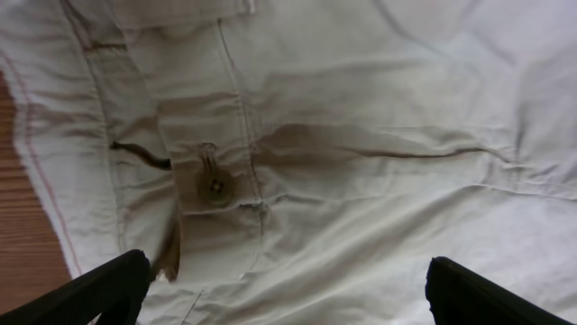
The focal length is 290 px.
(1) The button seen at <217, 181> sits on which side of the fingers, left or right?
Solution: left
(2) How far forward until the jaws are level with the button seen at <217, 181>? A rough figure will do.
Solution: 0.07 meters
